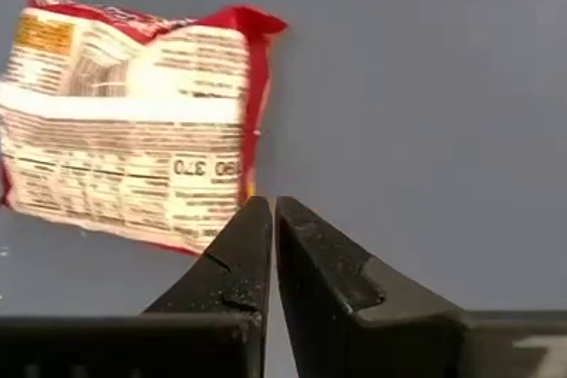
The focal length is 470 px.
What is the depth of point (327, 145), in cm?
20.1
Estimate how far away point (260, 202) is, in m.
0.101
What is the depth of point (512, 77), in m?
0.182
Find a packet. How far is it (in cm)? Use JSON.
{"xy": [132, 88], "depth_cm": 17.5}
